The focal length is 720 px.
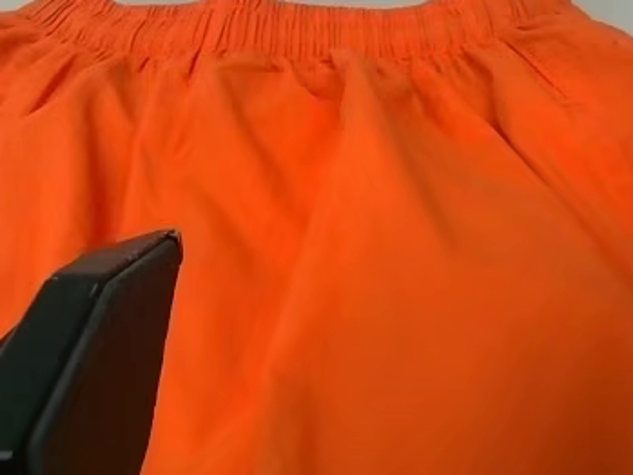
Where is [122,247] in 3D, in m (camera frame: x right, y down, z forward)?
(-0.025, 0.001, 0.096)

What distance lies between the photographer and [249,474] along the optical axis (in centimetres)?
18.5

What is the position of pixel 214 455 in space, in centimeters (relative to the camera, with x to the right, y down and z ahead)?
(-2.6, 5.8, 19.2)

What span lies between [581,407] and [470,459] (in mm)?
27

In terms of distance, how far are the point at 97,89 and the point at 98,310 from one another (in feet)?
0.750

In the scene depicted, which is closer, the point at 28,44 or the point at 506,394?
the point at 506,394

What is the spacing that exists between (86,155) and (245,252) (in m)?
0.077

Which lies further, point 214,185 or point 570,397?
point 214,185

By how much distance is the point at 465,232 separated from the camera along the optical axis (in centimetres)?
18.9

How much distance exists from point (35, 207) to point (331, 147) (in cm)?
10.4

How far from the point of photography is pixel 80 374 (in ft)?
0.228

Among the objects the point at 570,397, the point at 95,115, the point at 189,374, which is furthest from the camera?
the point at 95,115

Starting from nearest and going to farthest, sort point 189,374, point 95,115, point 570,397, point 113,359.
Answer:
point 113,359, point 570,397, point 189,374, point 95,115

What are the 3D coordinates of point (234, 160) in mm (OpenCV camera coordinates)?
(-28, -27, 249)

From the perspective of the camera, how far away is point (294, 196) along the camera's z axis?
0.790 feet

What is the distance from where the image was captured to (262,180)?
9.57 inches

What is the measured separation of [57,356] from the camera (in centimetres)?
6.9

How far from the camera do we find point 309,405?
174 mm

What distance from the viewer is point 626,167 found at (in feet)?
0.689

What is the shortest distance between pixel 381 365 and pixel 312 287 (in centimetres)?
2.9

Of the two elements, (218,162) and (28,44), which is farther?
(28,44)

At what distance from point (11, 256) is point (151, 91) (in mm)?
85

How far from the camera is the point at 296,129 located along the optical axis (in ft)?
0.840
